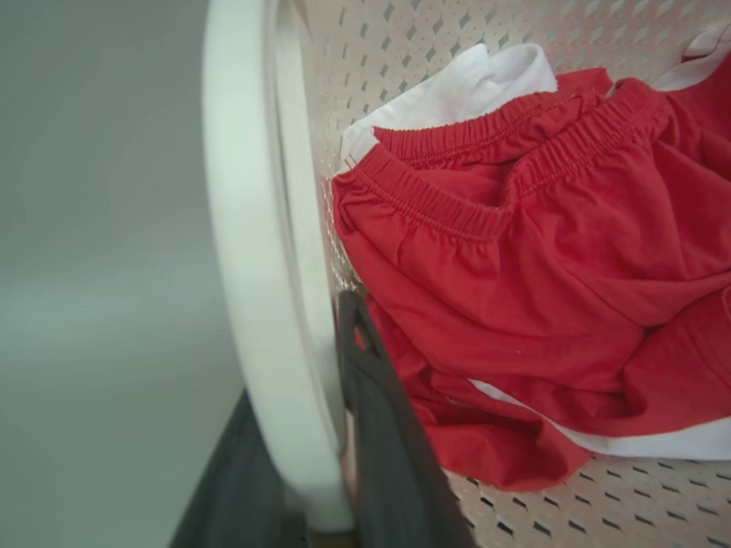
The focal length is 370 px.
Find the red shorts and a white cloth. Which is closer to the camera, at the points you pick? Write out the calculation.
Red shorts: pixel (557, 266), depth ≈ 15.3 cm
White cloth: pixel (466, 84), depth ≈ 18.1 cm
Depths: 15.3 < 18.1
Closer to the camera: red shorts
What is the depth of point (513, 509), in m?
0.14
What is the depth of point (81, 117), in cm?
35.4
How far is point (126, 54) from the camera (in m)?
0.36
